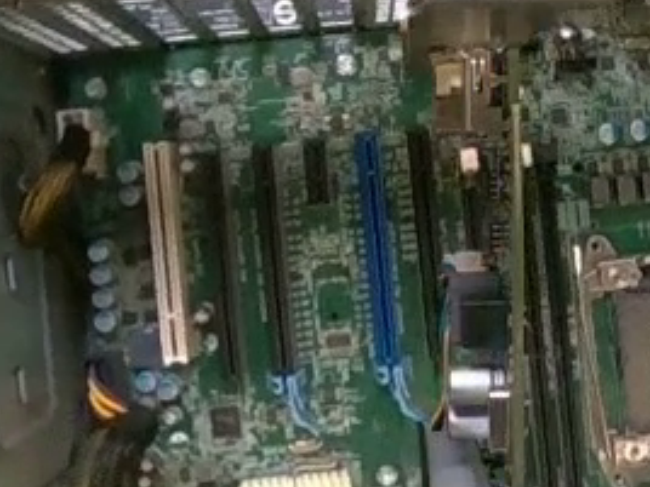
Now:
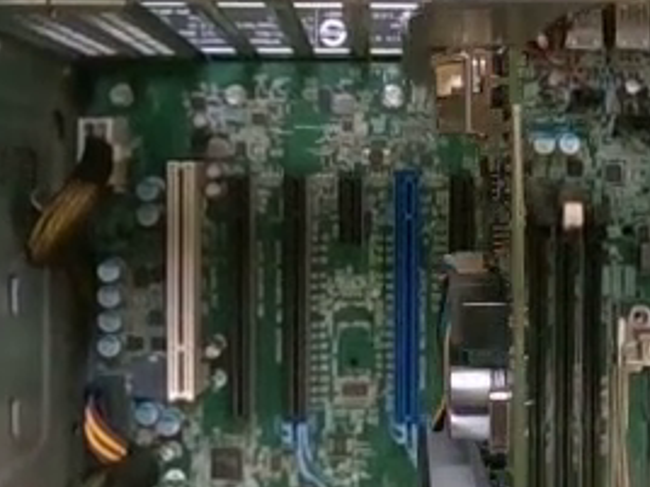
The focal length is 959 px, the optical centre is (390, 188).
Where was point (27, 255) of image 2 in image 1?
[19, 235]
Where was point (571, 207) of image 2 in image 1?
[519, 148]
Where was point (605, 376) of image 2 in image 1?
[570, 306]
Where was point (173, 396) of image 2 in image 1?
[168, 360]
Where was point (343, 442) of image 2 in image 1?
[332, 391]
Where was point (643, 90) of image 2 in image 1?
[577, 35]
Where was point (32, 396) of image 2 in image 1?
[37, 368]
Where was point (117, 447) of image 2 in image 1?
[119, 407]
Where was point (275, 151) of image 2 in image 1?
[242, 126]
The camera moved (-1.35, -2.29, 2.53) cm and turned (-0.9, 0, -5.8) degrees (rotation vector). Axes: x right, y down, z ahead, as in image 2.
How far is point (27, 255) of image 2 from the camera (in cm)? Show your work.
In image 1: (19, 235)
Lens distortion: small
With the camera's turn undone = (19, 235) rotated by (0.9, 0, 5.8) degrees = (17, 182)
Parallax in y = 182 − 255 = -73 px
Pixels from centre = 182 − 188 = -6 px
Depth = (focal length × move down − pixels from centre × move ahead) ÷ parallax = (959 × (-2.29) − (-6) × 2.53) ÷ (-73) = (-2196.11 − (-15.18)) ÷ (-73) = -2180.93 ÷ (-73) = 29.9 cm
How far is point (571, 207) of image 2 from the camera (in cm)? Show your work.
In image 1: (519, 148)
Lens distortion: small
With the camera's turn undone = (519, 148) rotated by (0.9, 0, 5.8) degrees = (523, 146)
Parallax in y = 146 − 207 = -61 px
Pixels from centre = 146 − 188 = -42 px
Depth = (focal length × move down − pixels from centre × move ahead) ÷ parallax = (959 × (-2.29) − (-42) × 2.53) ÷ (-61) = (-2196.11 − (-106.26)) ÷ (-61) = -2089.85 ÷ (-61) = 34.3 cm
